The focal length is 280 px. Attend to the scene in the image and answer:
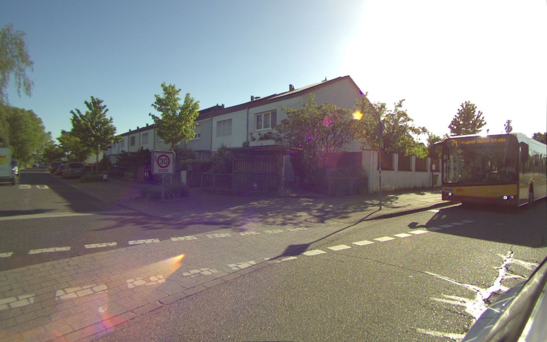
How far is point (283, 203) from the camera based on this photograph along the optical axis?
36.4 feet

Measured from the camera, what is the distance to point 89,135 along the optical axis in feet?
83.6

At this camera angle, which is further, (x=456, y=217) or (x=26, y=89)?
(x=26, y=89)

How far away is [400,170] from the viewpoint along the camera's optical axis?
56.2 feet

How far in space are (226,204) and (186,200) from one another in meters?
2.06

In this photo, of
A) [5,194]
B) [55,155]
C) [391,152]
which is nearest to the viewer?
[5,194]

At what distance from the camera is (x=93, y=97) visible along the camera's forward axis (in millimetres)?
26380

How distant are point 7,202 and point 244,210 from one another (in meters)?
9.46

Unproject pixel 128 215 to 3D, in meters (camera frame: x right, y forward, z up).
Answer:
(-4.10, 8.20, -1.34)

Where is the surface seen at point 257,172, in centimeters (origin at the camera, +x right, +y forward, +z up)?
(-58, 1388, -24)

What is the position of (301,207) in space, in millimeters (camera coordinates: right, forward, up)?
(1165, 10249, -1371)

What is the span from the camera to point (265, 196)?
1282 centimetres

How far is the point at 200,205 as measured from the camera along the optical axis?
10.5m

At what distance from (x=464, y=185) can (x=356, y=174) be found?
16.9 ft

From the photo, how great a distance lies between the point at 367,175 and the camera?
595 inches

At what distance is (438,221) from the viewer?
8.40 metres

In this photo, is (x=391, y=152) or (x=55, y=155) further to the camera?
(x=55, y=155)

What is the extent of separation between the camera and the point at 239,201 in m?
11.6

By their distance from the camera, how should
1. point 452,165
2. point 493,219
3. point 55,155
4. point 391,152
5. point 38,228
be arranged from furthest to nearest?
point 55,155
point 391,152
point 452,165
point 493,219
point 38,228

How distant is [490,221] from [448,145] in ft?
14.2

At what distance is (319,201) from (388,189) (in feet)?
21.9

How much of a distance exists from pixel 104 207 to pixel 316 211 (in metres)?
7.80

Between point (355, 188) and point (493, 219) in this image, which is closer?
point (493, 219)
